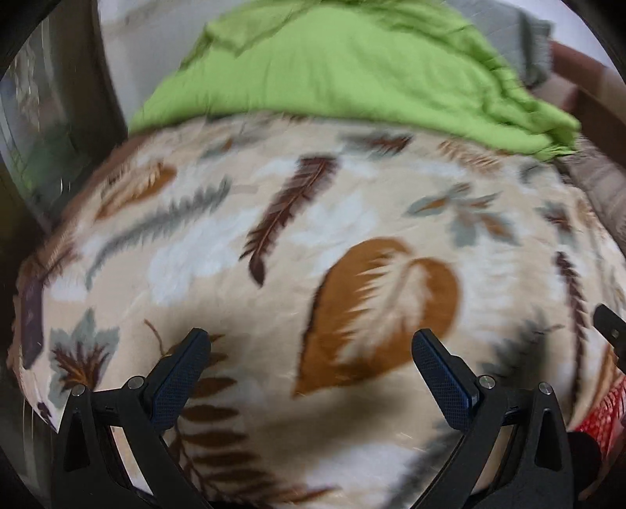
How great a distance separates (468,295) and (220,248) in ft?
0.741

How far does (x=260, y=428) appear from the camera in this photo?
0.119m

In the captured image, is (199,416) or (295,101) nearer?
(199,416)

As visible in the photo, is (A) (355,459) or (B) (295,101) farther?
(B) (295,101)

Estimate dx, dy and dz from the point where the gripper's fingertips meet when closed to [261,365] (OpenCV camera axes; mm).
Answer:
(-33, 34, 14)

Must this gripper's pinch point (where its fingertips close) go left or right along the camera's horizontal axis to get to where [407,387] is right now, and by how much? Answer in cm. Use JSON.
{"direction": "right", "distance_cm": 6.3}

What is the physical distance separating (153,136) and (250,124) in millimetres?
277

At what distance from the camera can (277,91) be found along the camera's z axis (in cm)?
41.0

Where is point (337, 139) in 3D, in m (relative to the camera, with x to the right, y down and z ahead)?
(0.045, -0.209, 0.377)

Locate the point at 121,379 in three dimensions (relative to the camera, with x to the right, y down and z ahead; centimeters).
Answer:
(-15.3, 9.6, 12.9)

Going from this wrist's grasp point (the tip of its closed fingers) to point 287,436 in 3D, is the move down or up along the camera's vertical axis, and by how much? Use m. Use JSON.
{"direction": "down", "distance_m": 0.072}

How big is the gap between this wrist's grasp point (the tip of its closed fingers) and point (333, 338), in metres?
0.036

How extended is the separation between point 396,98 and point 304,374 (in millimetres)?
545

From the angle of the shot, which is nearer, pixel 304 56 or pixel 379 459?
pixel 379 459

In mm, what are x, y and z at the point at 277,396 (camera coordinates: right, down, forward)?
(-21, 85, 132)

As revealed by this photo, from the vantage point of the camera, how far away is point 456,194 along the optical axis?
0.273m

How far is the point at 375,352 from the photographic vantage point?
15.0 centimetres

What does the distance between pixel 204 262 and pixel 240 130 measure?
1.060 feet

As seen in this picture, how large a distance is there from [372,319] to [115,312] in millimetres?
230

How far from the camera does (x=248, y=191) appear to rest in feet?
0.865

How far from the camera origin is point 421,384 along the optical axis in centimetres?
13.3

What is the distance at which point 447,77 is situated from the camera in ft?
1.356

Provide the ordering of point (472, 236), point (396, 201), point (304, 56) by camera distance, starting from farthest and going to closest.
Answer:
point (304, 56), point (396, 201), point (472, 236)

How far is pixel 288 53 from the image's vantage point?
0.388m

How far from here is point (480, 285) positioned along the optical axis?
0.588 ft

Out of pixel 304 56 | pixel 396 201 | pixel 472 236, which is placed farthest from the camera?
pixel 304 56

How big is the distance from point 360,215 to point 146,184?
325 mm
